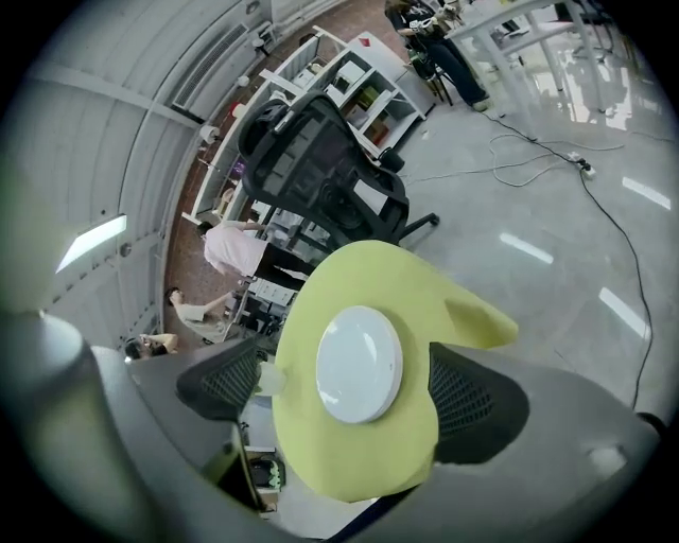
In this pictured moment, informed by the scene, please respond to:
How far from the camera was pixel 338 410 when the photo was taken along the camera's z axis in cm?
17.2

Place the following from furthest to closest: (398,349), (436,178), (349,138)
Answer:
1. (436,178)
2. (349,138)
3. (398,349)

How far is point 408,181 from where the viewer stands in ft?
4.61

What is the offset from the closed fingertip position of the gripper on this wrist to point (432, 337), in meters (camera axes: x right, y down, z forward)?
(0.101, 0.020, 0.036)

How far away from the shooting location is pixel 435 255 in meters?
0.88

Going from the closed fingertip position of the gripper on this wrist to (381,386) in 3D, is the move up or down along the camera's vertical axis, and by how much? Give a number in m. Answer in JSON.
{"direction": "down", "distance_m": 0.076}

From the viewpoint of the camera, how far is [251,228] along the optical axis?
165.9 centimetres

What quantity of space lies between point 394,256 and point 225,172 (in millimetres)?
2598

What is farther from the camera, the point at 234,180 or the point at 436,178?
the point at 234,180

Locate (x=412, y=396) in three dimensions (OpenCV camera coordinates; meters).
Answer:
(0.072, 0.129, 0.125)

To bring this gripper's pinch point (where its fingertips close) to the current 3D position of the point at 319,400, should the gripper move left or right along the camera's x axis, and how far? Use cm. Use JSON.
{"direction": "left", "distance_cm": 2.6}

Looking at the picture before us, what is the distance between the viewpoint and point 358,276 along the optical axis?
0.944ft

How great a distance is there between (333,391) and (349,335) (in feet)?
0.29

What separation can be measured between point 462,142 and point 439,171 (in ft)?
1.22

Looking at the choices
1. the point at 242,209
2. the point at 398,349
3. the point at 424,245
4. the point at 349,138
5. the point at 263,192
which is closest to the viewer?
the point at 398,349

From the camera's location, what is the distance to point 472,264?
66.9 cm

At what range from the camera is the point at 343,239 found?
72.2 cm

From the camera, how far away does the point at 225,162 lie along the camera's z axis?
159.5 cm

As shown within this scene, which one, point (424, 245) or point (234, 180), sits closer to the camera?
point (424, 245)

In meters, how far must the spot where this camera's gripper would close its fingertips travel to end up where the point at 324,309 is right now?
0.23

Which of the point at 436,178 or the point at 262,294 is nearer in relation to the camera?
the point at 436,178

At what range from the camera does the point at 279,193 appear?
1.720 ft

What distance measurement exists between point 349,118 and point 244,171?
1.91 meters

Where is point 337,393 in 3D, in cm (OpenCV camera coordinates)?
(-0.2, 17.8, 18.9)

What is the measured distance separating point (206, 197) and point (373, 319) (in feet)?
8.14

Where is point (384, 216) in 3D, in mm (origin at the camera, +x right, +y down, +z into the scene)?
(204, -224, 699)

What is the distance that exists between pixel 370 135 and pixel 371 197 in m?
2.24
